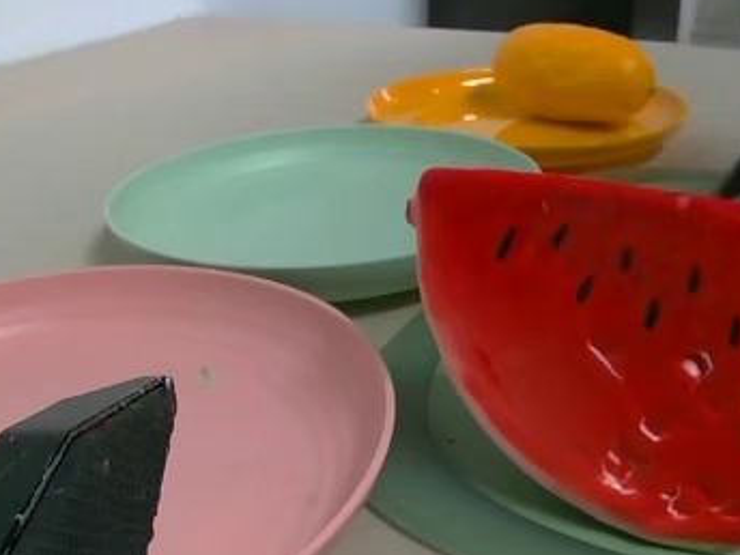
What is the distance between the camera and the spot at pixel 386,386?
(A) 21.8 cm (B) 31.9 cm
(A)
What is the distance between the camera and the spot at pixel 304,162?
(A) 21.7 cm (B) 45.3 cm
(B)
What is the distance between the camera and the spot at pixel 702,244?
(A) 18.1 cm (B) 26.1 cm
(A)
What is the distance between the camera and the spot at pixel 162,203?
(A) 40.3 cm (B) 18.7 cm
(A)
What is the distance between the camera and the spot at pixel 183,278?
(A) 311.4 cm (B) 29.7 cm (C) 65.0 cm (D) 142.3 cm
(B)
What is the distance between the camera and the spot at pixel 525,351?
(A) 87.1 cm (B) 41.5 cm (C) 19.8 cm (D) 9.4 cm
(C)
What depth does the camera see the spot at pixel 377,465 at?
(A) 19.0 cm (B) 35.8 cm
(A)
